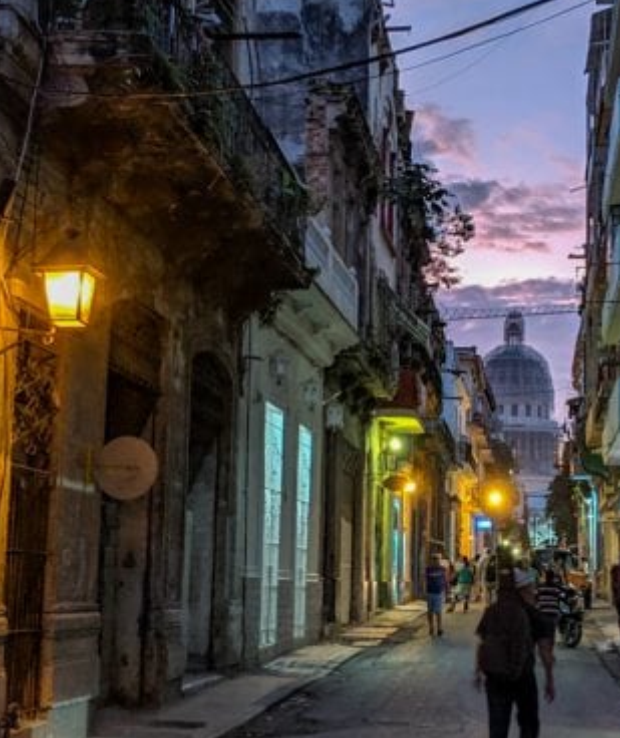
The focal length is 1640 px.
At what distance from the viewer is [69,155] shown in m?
14.0

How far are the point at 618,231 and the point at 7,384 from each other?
22328 mm

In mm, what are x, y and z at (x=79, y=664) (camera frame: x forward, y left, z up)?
(14679, 1992, -2568)

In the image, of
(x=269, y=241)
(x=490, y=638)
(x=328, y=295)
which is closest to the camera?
(x=490, y=638)

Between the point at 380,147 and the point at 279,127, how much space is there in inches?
353

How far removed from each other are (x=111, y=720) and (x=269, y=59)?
62.1ft

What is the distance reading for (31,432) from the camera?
13.4m

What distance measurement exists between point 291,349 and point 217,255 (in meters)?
8.05

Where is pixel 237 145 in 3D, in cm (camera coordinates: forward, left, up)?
(1746, 76, 237)

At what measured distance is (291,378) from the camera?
27433 mm

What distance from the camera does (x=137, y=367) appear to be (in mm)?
16784

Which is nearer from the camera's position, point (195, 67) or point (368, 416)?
point (195, 67)

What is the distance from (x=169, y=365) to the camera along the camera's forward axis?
60.0 feet

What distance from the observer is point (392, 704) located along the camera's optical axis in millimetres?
18491

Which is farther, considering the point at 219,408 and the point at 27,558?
the point at 219,408

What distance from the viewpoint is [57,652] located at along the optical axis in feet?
46.0

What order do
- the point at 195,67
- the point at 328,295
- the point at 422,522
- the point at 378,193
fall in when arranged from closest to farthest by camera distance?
1. the point at 195,67
2. the point at 328,295
3. the point at 378,193
4. the point at 422,522

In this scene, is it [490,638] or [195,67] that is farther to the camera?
[195,67]

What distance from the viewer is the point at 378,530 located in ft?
144

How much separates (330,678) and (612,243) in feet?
50.4

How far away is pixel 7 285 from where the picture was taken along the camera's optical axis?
12.6 meters

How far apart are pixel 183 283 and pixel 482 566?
4306 cm

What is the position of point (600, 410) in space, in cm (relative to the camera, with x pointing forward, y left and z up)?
(4699, -838, -119)
